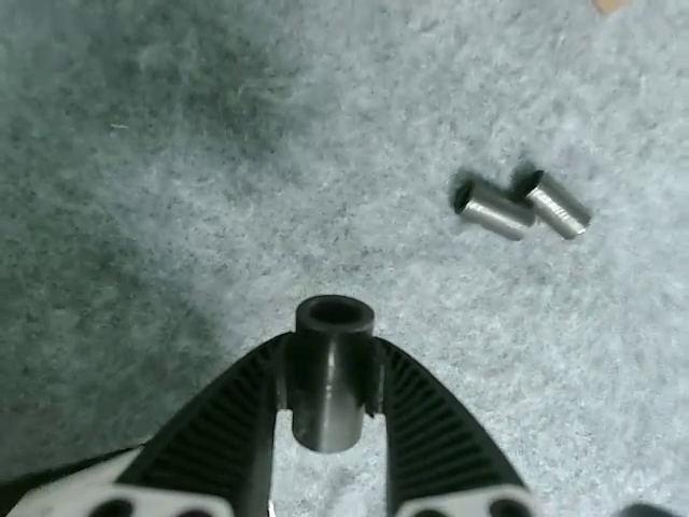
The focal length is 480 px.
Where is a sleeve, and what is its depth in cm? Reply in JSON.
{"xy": [332, 372], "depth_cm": 11.3}
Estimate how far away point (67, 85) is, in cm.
18.9
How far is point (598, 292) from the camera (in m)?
0.250
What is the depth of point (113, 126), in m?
0.193
